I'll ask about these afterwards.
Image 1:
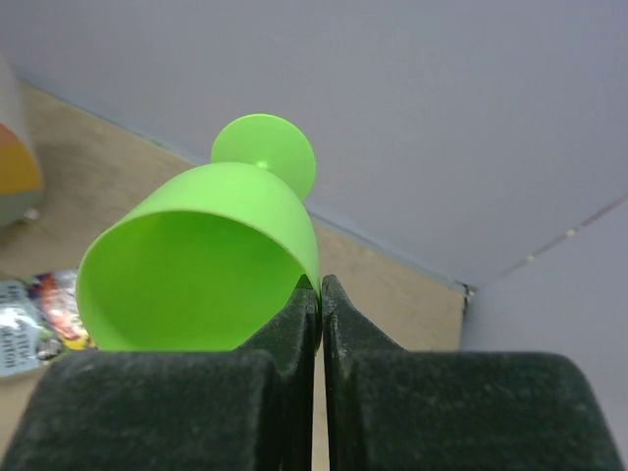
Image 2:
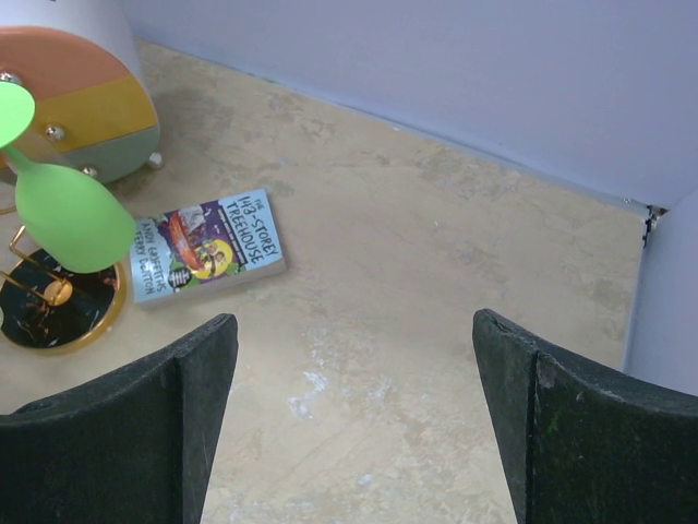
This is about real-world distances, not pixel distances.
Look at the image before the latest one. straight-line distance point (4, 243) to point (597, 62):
31.5 in
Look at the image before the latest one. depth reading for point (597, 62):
16.7 in
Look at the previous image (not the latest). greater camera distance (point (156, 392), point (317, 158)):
point (317, 158)
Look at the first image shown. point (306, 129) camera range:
24.0 in
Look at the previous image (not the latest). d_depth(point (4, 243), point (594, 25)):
5.8 in
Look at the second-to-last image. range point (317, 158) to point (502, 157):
11.2 in
